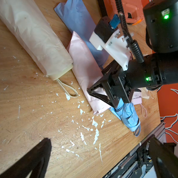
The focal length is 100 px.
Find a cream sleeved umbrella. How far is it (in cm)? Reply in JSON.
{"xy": [33, 35], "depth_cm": 15.9}
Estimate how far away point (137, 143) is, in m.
0.44
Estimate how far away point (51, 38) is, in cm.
17.9
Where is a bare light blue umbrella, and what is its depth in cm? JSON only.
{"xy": [126, 113], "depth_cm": 32.0}
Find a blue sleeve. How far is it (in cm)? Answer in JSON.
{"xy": [79, 23], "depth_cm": 23.4}
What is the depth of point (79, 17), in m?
0.23
